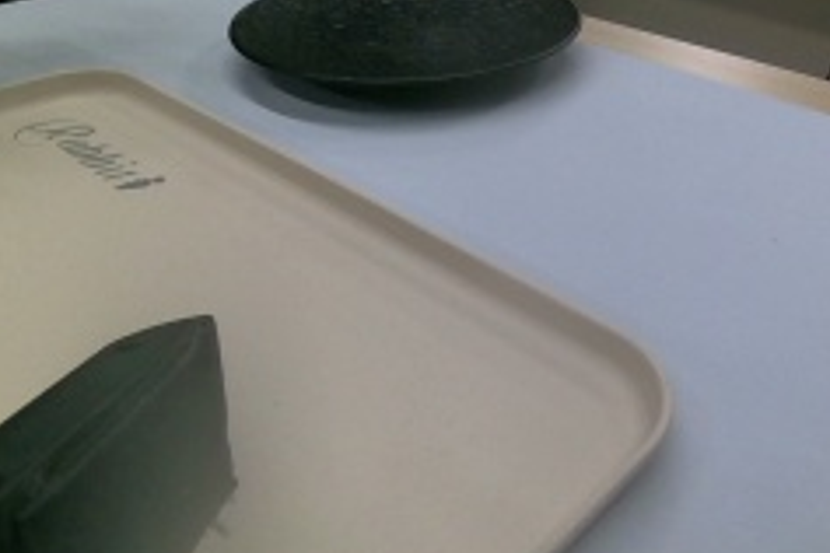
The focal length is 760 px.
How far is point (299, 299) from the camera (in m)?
0.27
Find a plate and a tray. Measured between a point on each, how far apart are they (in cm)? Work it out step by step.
Plate: pixel (393, 26), depth ~ 48.1 cm
Tray: pixel (33, 218), depth ~ 30.7 cm
Gap across the image ~ 18.5 cm
Depth gap = 48.1 - 30.7 = 17.4 cm
Distance = sqrt(gap across the image**2 + depth gap**2) = sqrt(18.5**2 + 17.4**2) = 25.4 cm
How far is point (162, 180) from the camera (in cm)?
33.1
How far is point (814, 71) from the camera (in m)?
1.48
